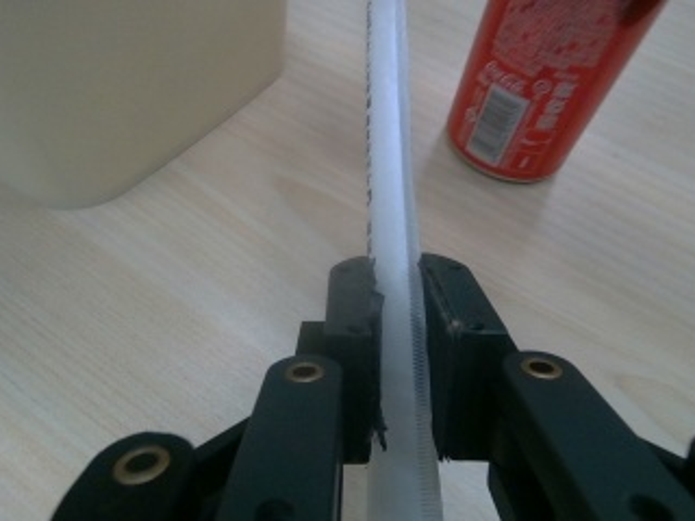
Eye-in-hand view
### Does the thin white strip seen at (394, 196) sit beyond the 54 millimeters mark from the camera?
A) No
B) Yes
B) Yes

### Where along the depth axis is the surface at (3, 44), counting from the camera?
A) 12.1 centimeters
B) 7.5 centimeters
A) 12.1 centimeters

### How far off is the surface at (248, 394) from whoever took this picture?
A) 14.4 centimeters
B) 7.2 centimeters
A) 14.4 centimeters

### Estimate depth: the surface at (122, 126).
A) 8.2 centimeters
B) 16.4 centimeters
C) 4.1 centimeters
B) 16.4 centimeters

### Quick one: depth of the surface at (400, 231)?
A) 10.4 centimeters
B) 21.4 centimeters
A) 10.4 centimeters

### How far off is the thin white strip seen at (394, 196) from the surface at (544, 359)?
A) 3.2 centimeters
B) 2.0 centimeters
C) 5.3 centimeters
C) 5.3 centimeters

